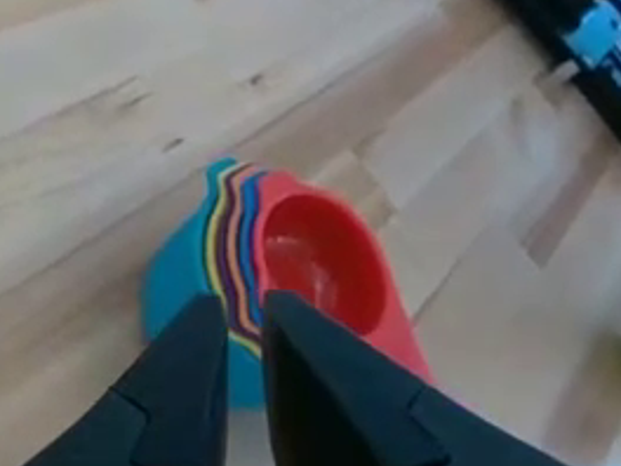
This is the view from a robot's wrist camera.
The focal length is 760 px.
(1) Work out how far the spot at (570,222) is from the camera's viewpoint.
Solution: about 55.9 cm
(2) What depth does the camera see the spot at (544,38) at?
Solution: about 65.6 cm
(3) Estimate the true distance between the spot at (544,38) and the spot at (433,248).
Solution: about 29.4 cm
